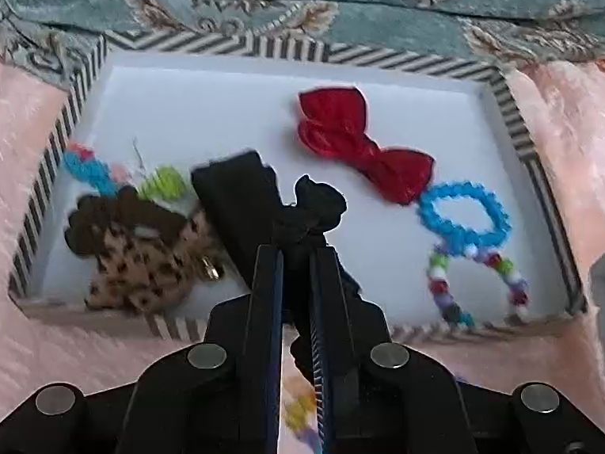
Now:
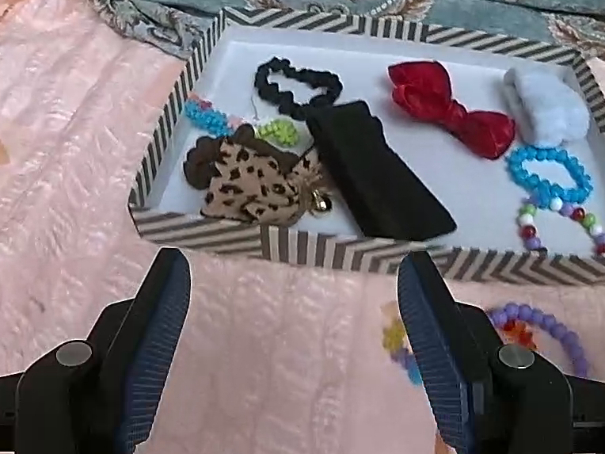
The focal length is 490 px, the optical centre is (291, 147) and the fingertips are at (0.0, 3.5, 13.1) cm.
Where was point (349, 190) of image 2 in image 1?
[240, 256]
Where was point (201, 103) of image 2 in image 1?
[81, 152]
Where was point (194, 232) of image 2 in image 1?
[80, 319]
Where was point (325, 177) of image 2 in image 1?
[215, 241]
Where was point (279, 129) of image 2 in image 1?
[164, 183]
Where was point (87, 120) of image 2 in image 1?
out of view
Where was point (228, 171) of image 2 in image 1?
[112, 265]
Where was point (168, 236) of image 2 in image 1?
[55, 319]
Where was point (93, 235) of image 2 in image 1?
out of view
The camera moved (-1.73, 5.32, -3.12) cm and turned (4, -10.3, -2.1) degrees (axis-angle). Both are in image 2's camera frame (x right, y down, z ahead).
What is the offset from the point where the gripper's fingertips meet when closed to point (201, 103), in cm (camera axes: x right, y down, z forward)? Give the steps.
In image 1: (81, 152)
Lens distortion: noticeable, but triangulation still works here
Without the rotation = (81, 152) rotated by (-4, 10.3, 2.1) degrees = (178, 179)
Disparity in y = 179 - 103 = 76 px
Pixels from centre = 179 - 147 = 32 px
Depth = (focal length × move down - pixels from centre × move ahead) / disparity = (490 × 5.32 - 32 × (-3.12)) / 76 = (2606.8 - (-99.84)) / 76 = 2706.64 / 76 = 35.6 cm
Right of the camera ≈ -6.7 cm
Down from the camera ≈ -3.3 cm
Offset = (right, down, depth) - fingertips = (-6.7, -3.3, 35.6) - (0.0, 3.5, 13.1) = (-6.7, -6.8, 22.5) cm
Between the fingers? no
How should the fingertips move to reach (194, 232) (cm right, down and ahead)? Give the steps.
In image 1: (80, 319)
Lens distortion: too large to triangulate
Estimated depth ≈ 26.5 cm
Right of the camera ≈ -5.4 cm
Down from the camera ≈ 4.7 cm
Offset = (right, down, depth) - fingertips = (-5.4, 4.7, 26.5) - (0.0, 3.5, 13.1) = (-5.4, 1.2, 13.4) cm
Between the fingers? no
